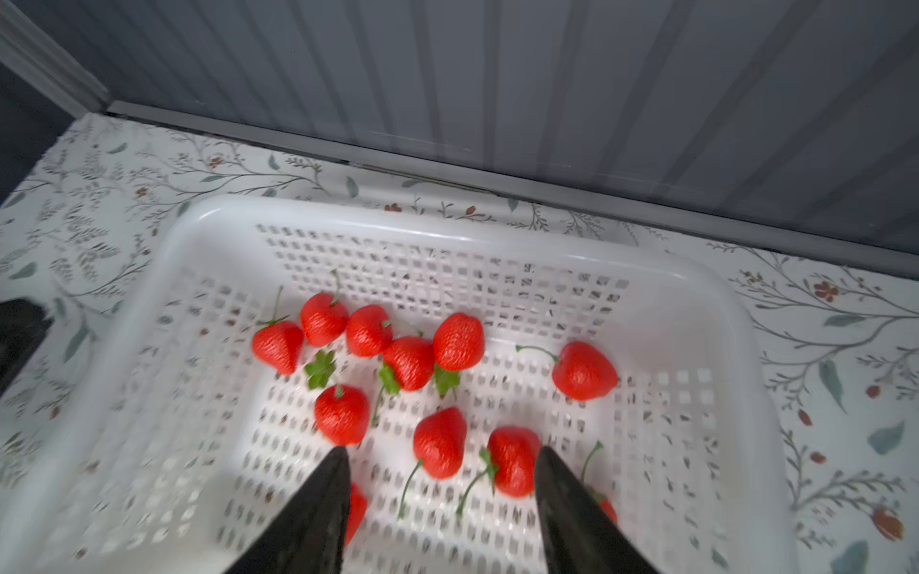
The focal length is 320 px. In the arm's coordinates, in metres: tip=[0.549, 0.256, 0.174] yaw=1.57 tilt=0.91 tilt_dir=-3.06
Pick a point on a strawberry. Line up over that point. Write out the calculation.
Strawberry: at (585, 377)
Where the gripper would land: (468, 454)
Error right in the image ≈ 0.082 m
Error up in the image ≈ 0.045 m
Image right, in the arm's axes = (cos(yaw), sin(yaw)) = (cos(1.57), sin(1.57)) = (0.001, 1.000)
Image up, in the arm's axes = (-sin(yaw), cos(yaw)) = (-1.000, 0.001)
Move = error right × image right + error up × image up = 0.082 × (0.001, 1.000) + 0.045 × (-1.000, 0.001) = (-0.045, 0.082) m
New position = tip + move = (0.549, 0.256) + (-0.045, 0.082) = (0.504, 0.338) m
Length of the move = √((-0.045)² + 0.082²) = 0.094 m
Lined up already (within 0.02 m)? 0.094 ≥ 0.02, so no
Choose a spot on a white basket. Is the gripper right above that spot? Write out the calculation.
White basket: at (189, 443)
Where the gripper would land: (468, 454)
Error right in the image ≈ -0.190 m
Error up in the image ≈ 0.004 m
Image right, in the arm's axes = (cos(yaw), sin(yaw)) = (cos(1.57), sin(1.57)) = (0.001, 1.000)
Image up, in the arm's axes = (-sin(yaw), cos(yaw)) = (-1.000, 0.001)
Move = error right × image right + error up × image up = -0.190 × (0.001, 1.000) + 0.004 × (-1.000, 0.001) = (-0.004, -0.190) m
New position = tip + move = (0.549, 0.256) + (-0.004, -0.190) = (0.545, 0.066) m
Length of the move = √((-0.004)² + (-0.190)²) = 0.190 m
Lined up (within 0.02 m)? 0.190 ≥ 0.02, so no
